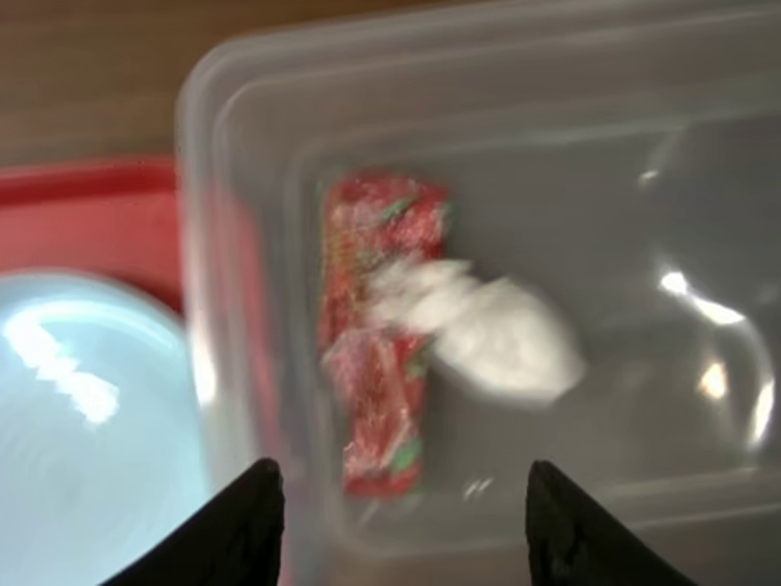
Vector, fingertips to the red wrapper, camera axes x right, y down, z forward, inches. -> -0.3, -2.5, 5.3
